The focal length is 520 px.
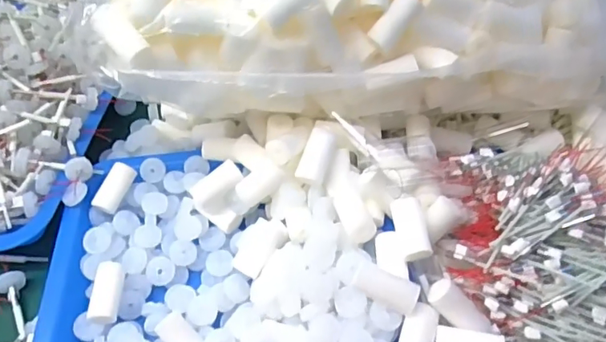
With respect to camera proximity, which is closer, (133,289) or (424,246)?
(424,246)

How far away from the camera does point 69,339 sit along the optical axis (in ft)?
1.190

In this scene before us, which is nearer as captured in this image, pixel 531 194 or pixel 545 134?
pixel 531 194

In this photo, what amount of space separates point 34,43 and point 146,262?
231 millimetres

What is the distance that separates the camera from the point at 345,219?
36.8cm

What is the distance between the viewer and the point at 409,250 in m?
0.346

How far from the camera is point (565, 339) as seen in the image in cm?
32.6

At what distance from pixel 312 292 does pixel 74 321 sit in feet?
0.568

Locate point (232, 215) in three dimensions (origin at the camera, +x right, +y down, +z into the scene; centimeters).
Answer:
(-5.6, 3.5, 41.2)

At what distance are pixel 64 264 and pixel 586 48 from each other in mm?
409

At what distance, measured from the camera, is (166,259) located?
1.315ft

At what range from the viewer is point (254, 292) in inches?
14.06

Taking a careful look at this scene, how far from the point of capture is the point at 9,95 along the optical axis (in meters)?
0.440

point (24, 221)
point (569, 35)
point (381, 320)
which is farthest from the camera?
point (24, 221)

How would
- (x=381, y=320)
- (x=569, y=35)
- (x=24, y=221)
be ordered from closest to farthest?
1. (x=381, y=320)
2. (x=569, y=35)
3. (x=24, y=221)

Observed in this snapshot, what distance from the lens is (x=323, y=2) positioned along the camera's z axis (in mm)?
346

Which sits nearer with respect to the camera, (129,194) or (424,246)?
(424,246)

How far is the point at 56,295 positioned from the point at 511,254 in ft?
1.032

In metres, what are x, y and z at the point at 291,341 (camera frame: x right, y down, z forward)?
(-0.007, 0.108, 0.331)

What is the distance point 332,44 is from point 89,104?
0.243 meters

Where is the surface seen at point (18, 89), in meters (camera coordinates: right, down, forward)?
(-0.245, -0.070, 0.449)

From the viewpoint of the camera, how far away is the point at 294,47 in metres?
0.358

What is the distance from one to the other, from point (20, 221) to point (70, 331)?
0.102m
